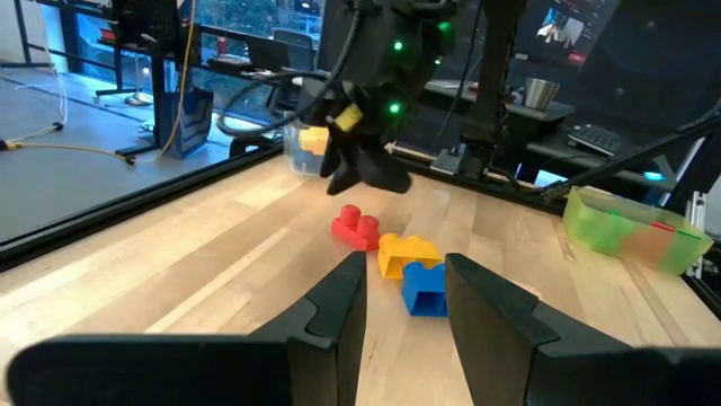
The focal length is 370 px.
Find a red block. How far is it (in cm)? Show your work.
Position in the image: (354, 227)
Edge pixels: (350, 244), (366, 215)
Size in the image = sqrt((366 - 350)^2 + (244 - 215)^2) = 33 px
Physical size: about 4.1 cm
Depth = focal length * physical size / size in the image = 370 * 4.1 / 33 = 46.0 cm
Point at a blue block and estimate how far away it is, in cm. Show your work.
Position in the image: (424, 281)
Edge pixels: (424, 267), (424, 316)
Size in the image = 316 - 267 = 49 px
Physical size: about 4.8 cm
Depth = focal length * physical size / size in the image = 370 * 4.8 / 49 = 36.2 cm
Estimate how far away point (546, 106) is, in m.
1.067
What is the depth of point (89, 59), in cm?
358.6
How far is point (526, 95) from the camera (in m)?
1.057
